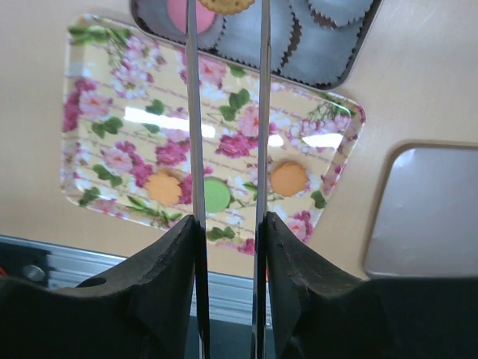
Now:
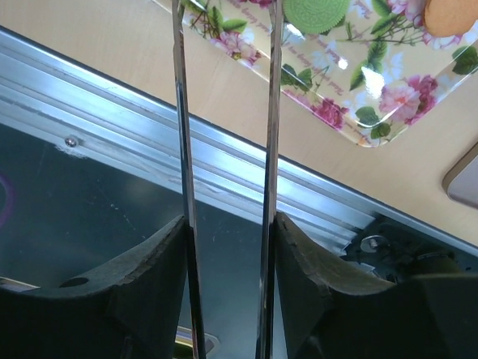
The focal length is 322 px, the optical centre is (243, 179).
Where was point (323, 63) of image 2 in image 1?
[235, 221]
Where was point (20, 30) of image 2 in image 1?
[68, 244]
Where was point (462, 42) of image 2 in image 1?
[311, 190]
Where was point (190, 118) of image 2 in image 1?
hidden
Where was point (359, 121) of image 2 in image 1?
hidden
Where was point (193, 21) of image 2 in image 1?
[151, 222]
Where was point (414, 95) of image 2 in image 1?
[302, 223]
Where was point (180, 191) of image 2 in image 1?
hidden
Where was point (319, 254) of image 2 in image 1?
on the gripper
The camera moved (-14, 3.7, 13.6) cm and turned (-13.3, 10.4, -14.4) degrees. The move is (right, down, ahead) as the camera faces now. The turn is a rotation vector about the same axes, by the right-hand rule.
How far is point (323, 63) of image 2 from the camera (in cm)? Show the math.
Match in image 1: (235, 221)
Lens distortion: small
With the camera's turn undone = (235, 221) rotated by (13.3, -10.4, 14.4) degrees = (175, 136)
Shift in x = 175 - 323 = -148 px
Pixels from centre = 175 - 243 = -68 px
Depth = (focal length × move right - pixels from centre × move ahead) / shift = (322 × (-14) - (-68) × 13.6) / (-148) = (-4508 - (-924.8)) / (-148) = -3583.2 / (-148) = 24.2 cm
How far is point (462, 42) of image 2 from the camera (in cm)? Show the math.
Match in image 1: (311, 190)
Lens distortion: small
With the camera's turn undone = (311, 190) rotated by (13.3, -10.4, 14.4) degrees = (257, 125)
Shift in x = 257 - 462 = -205 px
Pixels from centre = 257 - 243 = 14 px
Depth = (focal length × move right - pixels from centre × move ahead) / shift = (322 × (-14) - 14 × 13.6) / (-205) = (-4508 - 190.4) / (-205) = -4698.4 / (-205) = 22.9 cm
